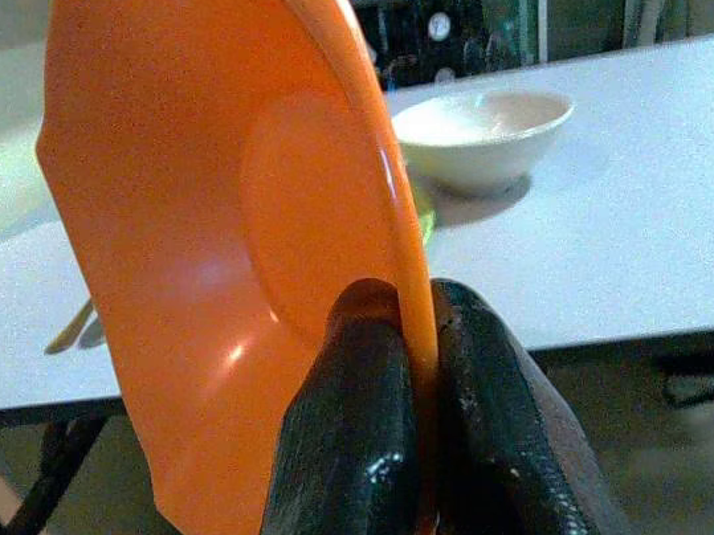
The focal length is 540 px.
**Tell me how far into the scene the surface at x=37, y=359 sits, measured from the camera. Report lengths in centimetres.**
I'd estimate 34.8 centimetres.

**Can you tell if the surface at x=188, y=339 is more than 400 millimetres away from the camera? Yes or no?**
No

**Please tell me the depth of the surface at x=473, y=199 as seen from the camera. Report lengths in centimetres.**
42.6 centimetres.

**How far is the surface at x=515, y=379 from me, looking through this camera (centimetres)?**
About 6.3 centimetres from the camera.

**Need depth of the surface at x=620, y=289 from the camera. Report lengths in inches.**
Looks like 11.5 inches.

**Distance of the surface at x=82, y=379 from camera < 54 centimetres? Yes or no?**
Yes

